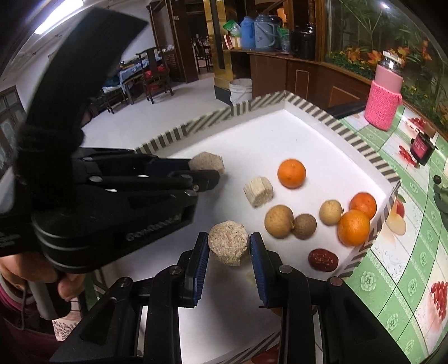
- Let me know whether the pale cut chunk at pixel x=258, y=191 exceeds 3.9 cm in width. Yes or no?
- no
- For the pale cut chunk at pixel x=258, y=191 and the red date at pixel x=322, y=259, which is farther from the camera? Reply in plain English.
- Measured from the camera, the farther of the pale cut chunk at pixel x=258, y=191 and the red date at pixel x=322, y=259 is the pale cut chunk.
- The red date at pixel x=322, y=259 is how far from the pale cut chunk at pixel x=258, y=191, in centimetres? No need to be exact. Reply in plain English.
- Measured point to point, the pale cut chunk at pixel x=258, y=191 and the red date at pixel x=322, y=259 are 8 cm apart.
